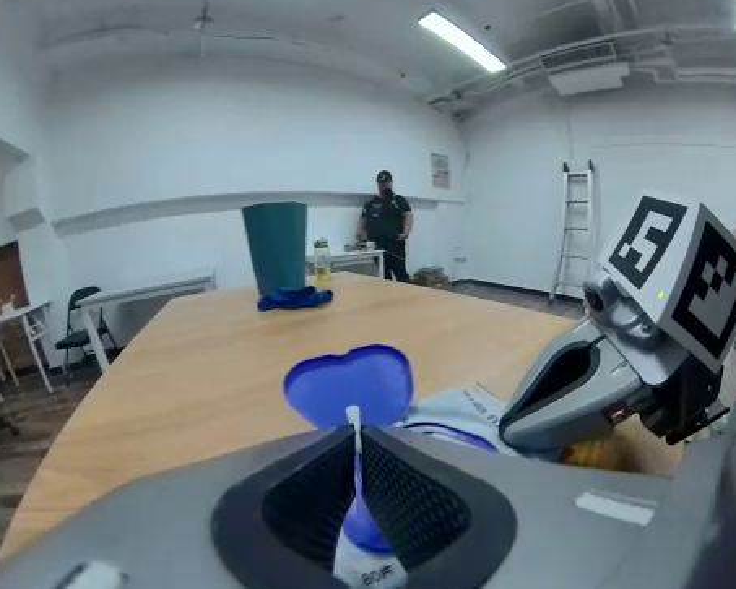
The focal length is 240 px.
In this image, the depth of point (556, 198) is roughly 285 centimetres.
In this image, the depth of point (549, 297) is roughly 294 centimetres.
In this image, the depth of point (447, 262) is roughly 410 centimetres.
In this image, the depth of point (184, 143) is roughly 181 centimetres.
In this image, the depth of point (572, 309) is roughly 263 centimetres.
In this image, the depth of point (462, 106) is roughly 346 centimetres.
